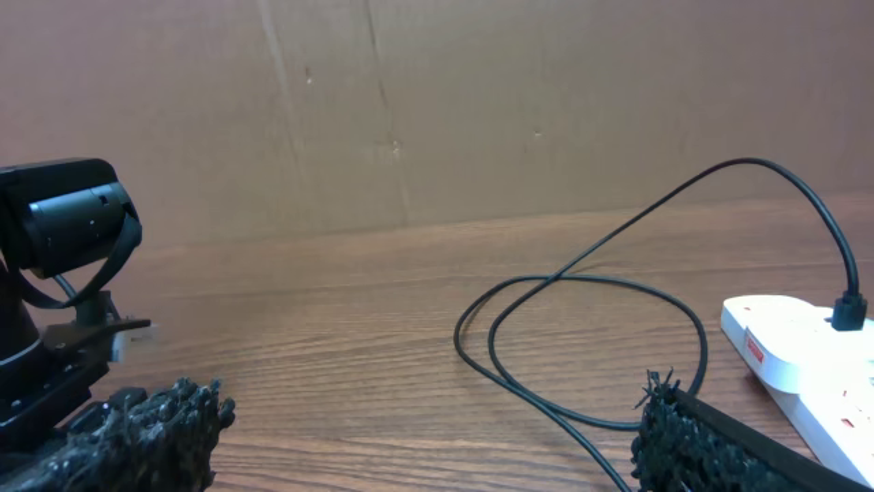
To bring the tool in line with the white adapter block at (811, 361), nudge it right.
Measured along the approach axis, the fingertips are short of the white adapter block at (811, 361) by 13.4cm.
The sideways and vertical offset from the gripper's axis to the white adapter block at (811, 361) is 22.0cm right and 9.7cm down.
